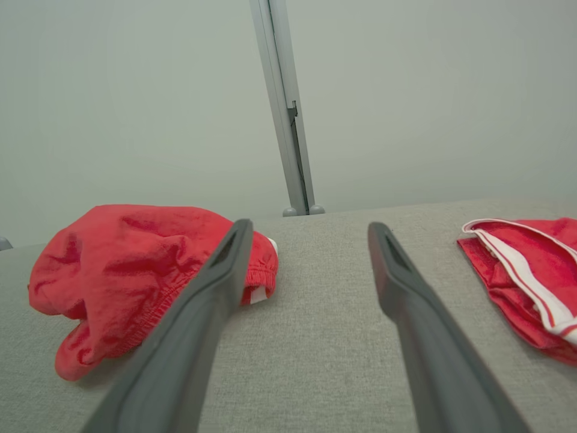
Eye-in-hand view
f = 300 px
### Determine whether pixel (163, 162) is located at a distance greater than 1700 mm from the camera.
no

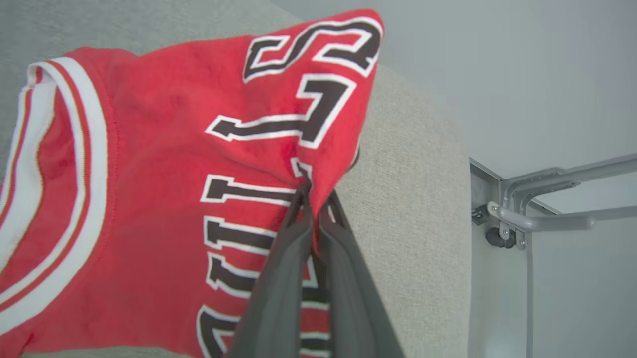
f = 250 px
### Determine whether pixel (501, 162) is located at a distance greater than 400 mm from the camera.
yes

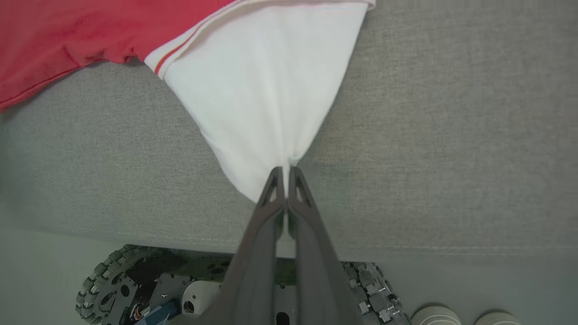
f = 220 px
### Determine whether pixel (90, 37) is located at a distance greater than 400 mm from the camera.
no

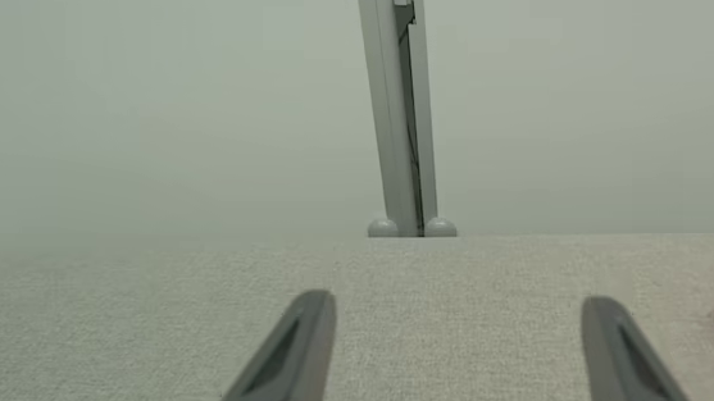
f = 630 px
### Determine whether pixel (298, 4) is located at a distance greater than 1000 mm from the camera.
no

